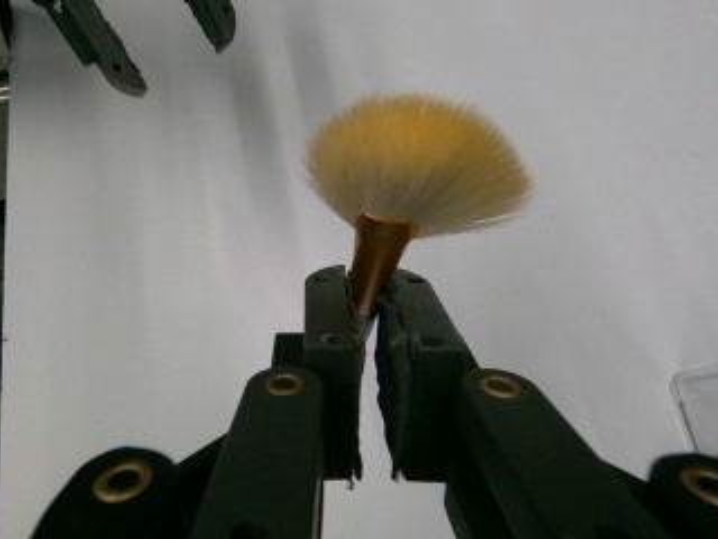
Can you see whether pixel (245,64) or pixel (692,423) is farther from the camera? Format: JSON
=> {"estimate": "pixel (245,64)"}
Depth to pixel (622,133), please. (in m) Format: JSON
=> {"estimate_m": 0.287}
Looking at this photo, what's the depth of pixel (34,218) in m? Format: JSON
=> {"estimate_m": 0.270}
Depth to pixel (225,290), please. (in m) Format: JSON
=> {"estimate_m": 0.253}
What is the depth value of pixel (34,369) in m? Format: JSON
=> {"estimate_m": 0.238}
